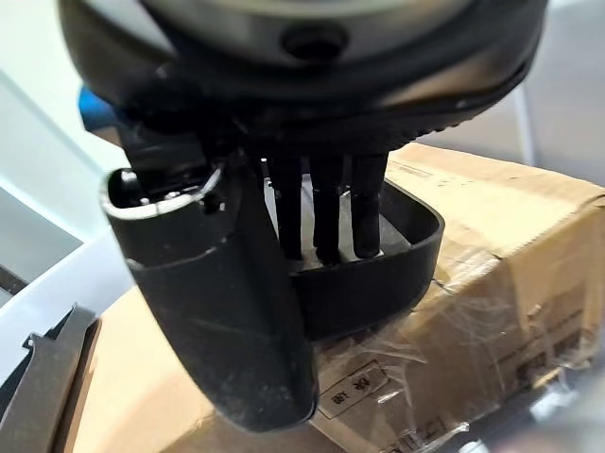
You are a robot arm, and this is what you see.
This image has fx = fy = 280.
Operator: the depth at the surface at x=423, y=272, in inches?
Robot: 3.7 inches from the camera.
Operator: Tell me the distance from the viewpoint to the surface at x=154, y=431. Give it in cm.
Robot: 14.6 centimetres.
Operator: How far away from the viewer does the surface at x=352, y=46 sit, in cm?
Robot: The depth is 4.4 centimetres.
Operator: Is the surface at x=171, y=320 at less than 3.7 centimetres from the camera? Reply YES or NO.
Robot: NO
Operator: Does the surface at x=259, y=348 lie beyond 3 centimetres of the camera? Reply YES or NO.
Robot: YES
